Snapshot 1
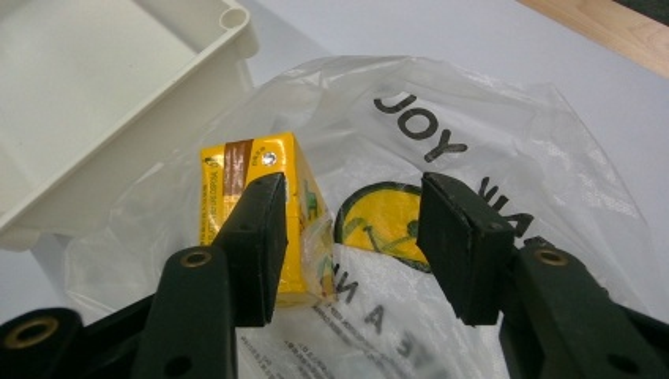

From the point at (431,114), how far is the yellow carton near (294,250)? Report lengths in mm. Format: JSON {"result_mm": 167}
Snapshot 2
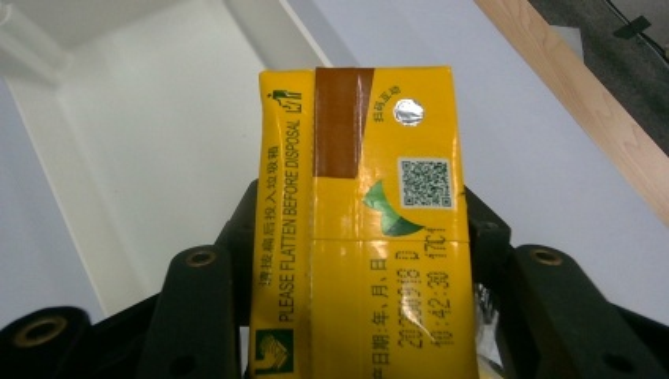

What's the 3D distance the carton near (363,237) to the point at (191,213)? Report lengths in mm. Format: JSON {"result_mm": 230}
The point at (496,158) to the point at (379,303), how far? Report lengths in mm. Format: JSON {"result_mm": 264}
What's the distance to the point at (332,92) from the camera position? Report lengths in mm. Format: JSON {"result_mm": 81}
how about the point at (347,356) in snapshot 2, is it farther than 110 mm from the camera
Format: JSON {"result": false}
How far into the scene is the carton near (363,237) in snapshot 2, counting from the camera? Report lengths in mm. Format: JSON {"result_mm": 73}
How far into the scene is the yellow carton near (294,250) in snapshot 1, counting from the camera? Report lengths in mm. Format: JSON {"result_mm": 122}
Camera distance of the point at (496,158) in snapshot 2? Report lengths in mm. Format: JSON {"result_mm": 294}
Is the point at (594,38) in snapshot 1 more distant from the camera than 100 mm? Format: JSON {"result": true}
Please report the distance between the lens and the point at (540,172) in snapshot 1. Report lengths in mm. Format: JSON {"result_mm": 186}
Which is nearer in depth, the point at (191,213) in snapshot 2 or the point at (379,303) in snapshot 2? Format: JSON {"result": "point at (379,303) in snapshot 2"}
